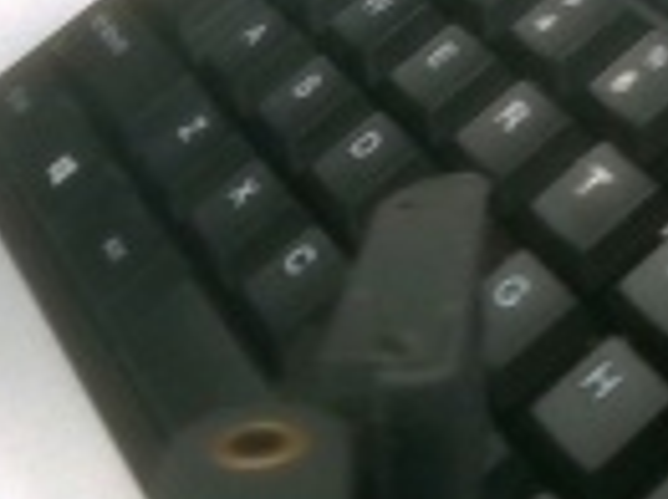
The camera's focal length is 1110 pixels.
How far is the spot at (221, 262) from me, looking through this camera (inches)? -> ~6.9 inches
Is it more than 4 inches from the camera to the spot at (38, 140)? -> Yep
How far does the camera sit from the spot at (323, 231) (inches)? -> ~6.6 inches
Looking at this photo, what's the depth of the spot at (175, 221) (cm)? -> ~18.7 centimeters
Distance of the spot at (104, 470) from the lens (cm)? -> ~18.7 centimeters
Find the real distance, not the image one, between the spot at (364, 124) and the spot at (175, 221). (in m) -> ~0.036 meters
